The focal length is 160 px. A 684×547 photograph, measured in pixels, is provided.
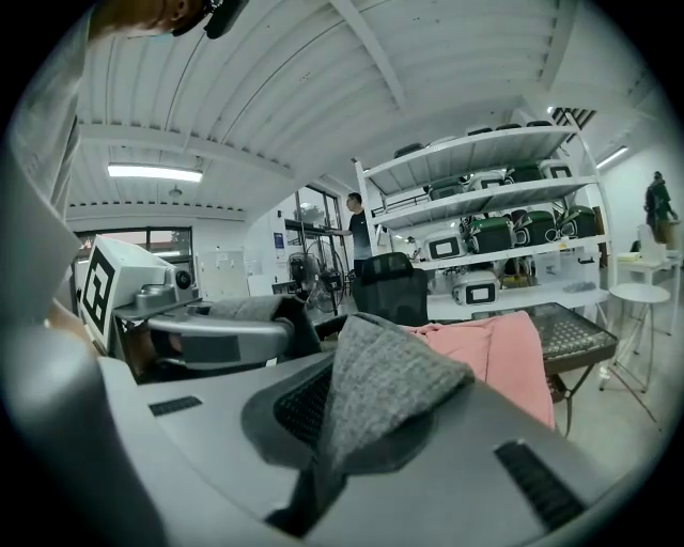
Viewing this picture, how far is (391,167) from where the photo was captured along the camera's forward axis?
117.3 centimetres

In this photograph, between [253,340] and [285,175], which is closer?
[253,340]

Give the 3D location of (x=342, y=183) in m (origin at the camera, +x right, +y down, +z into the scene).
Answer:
(-0.117, -4.073, 6.773)

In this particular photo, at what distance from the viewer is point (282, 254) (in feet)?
15.094

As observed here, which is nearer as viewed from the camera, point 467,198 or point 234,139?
point 467,198

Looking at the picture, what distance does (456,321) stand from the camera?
3.276 feet

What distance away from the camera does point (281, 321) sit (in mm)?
129

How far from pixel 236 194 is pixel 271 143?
1581mm

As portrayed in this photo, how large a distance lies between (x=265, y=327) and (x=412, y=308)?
108.6cm

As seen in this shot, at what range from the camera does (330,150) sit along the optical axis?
204.5cm

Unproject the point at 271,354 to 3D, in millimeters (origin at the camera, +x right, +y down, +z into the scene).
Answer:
(-54, 60, 105)

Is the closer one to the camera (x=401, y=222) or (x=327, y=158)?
(x=401, y=222)

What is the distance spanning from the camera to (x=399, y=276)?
1.104m

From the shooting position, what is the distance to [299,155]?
2191 millimetres

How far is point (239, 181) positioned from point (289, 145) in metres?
1.209

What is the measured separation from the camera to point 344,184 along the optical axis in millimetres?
6901

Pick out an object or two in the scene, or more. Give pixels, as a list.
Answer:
- pink seat (502,352)

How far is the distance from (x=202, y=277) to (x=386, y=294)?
3198 mm
